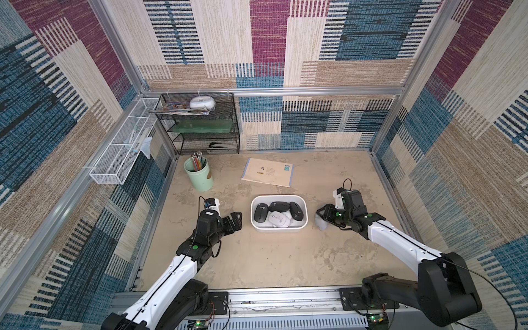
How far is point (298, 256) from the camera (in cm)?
85.4
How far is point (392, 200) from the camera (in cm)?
104.3
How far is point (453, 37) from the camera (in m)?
0.725
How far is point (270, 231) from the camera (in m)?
0.908
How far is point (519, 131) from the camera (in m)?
0.542
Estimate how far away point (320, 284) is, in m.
0.792
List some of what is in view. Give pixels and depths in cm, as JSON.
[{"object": "beige open book", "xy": [256, 170], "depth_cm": 112.9}, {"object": "magazine on shelf", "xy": [179, 108], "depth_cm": 93.4}, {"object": "black wire mesh shelf", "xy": [216, 132], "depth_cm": 94.9}, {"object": "coloured pencils bunch", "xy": [198, 162], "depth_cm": 97.5}, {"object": "white oval device on shelf", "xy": [208, 102], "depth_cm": 89.6}]
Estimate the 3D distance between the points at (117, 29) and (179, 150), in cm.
55.6
